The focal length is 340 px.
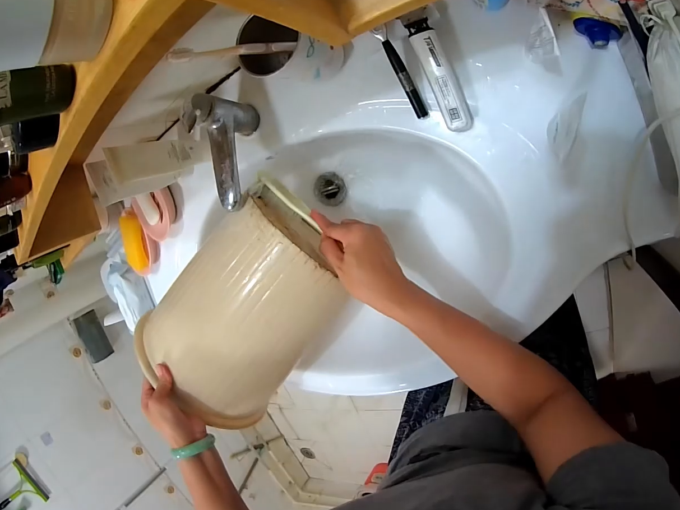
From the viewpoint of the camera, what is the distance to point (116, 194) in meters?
0.397

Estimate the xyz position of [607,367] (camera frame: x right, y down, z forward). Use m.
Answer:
(1.148, 0.475, 1.085)

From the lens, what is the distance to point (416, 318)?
34.9cm

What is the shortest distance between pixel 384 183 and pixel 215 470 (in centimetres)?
48.5

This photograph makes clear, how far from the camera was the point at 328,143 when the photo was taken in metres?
0.556

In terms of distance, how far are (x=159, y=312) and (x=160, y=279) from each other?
272 mm

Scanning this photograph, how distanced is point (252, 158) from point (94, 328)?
4.776ft

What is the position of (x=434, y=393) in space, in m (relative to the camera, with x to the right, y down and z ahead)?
(0.171, 0.251, 0.572)

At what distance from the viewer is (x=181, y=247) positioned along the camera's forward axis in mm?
633

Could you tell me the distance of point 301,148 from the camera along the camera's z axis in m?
0.581

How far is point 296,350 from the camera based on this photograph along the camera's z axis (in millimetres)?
461

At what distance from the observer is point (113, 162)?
0.350 m

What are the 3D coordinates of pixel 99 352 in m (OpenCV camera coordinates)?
(-1.187, 0.468, 1.337)

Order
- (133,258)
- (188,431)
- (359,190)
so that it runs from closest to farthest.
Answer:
(188,431) → (359,190) → (133,258)

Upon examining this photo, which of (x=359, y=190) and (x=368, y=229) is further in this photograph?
(x=359, y=190)

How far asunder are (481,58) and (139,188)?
19.23 inches

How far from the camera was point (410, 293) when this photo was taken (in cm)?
36.4

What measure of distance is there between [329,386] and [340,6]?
56.7cm

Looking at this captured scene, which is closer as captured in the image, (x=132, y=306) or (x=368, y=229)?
(x=368, y=229)

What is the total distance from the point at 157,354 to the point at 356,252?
308 millimetres

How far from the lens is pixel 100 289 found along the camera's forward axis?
134.1cm

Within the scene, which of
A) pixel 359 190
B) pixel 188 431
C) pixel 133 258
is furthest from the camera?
pixel 133 258
